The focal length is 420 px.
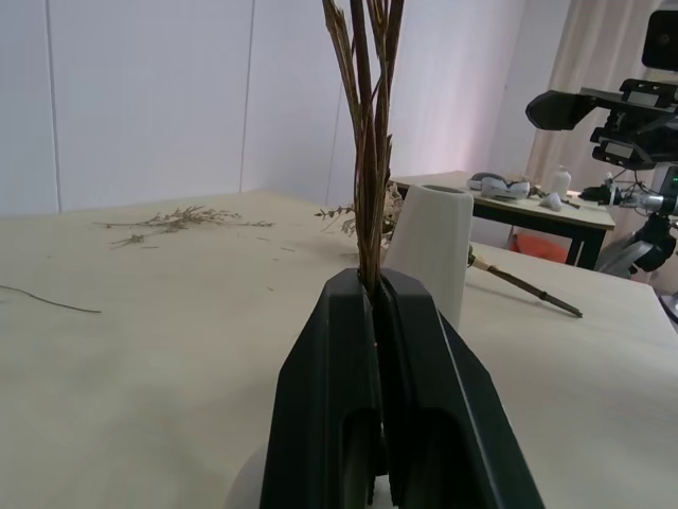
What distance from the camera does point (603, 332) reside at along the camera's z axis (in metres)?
0.463

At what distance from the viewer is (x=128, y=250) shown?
50.7 cm

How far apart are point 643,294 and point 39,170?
2.987ft

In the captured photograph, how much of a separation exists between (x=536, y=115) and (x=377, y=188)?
246 mm

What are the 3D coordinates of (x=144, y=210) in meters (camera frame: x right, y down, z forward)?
(-0.322, -0.079, 0.698)

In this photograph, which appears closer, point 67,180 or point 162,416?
point 162,416

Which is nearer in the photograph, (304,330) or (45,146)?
(304,330)

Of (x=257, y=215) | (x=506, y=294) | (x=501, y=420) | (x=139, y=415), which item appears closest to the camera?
(x=501, y=420)

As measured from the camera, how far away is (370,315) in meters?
0.074

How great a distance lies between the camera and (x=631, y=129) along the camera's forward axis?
0.267 metres

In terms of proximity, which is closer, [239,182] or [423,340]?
[423,340]

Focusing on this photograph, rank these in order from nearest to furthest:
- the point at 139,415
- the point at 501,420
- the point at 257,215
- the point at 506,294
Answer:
the point at 501,420
the point at 139,415
the point at 506,294
the point at 257,215

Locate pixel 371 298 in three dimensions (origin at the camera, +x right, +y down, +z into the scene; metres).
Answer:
(0.007, 0.009, 0.090)

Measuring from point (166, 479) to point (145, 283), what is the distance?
0.845 ft

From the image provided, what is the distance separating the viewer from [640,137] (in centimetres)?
26.3

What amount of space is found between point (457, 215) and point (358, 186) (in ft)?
0.647

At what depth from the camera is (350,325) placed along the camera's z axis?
0.233 feet

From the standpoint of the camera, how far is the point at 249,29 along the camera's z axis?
0.833 meters

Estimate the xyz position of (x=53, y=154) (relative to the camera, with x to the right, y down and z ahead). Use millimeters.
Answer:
(-417, -152, 609)

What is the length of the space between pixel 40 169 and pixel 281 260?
0.382m

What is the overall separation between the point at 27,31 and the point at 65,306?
1.413ft

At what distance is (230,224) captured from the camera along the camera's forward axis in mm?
685

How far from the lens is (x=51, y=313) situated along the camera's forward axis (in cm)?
34.5
